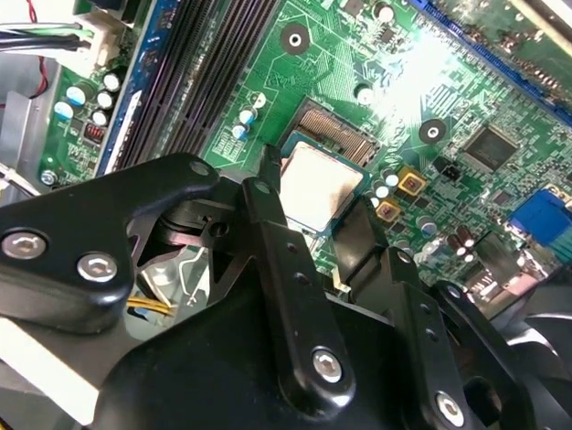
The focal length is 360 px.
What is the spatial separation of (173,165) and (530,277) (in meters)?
0.170

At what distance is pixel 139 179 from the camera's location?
0.090 metres

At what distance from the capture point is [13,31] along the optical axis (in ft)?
0.362

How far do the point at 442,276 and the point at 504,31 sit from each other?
15.0 centimetres

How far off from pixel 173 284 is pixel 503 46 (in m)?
0.200

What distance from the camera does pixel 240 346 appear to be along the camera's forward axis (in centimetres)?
6.6

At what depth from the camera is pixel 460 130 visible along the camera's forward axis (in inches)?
6.56

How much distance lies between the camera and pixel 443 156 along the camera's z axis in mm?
174

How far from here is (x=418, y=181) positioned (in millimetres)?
176

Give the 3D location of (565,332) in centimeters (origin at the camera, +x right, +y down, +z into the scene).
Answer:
(11.1, 4.7, 14.2)

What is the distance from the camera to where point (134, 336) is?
0.066 meters

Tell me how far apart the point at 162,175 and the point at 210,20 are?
0.080 meters

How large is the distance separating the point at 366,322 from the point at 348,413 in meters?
0.028

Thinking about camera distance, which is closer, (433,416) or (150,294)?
(433,416)

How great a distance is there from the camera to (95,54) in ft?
0.430

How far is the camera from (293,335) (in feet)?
0.215

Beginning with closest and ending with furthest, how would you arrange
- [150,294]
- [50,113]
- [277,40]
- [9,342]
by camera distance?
[9,342] → [277,40] → [50,113] → [150,294]

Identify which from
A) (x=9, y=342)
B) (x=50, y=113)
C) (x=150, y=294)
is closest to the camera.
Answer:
(x=9, y=342)

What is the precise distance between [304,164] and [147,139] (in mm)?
76

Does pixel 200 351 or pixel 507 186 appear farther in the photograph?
pixel 507 186

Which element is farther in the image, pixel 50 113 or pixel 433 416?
pixel 50 113

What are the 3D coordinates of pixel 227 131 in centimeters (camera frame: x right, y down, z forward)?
(-2.8, -3.9, 17.0)

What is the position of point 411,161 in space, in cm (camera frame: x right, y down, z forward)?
(6.1, -2.6, 17.6)
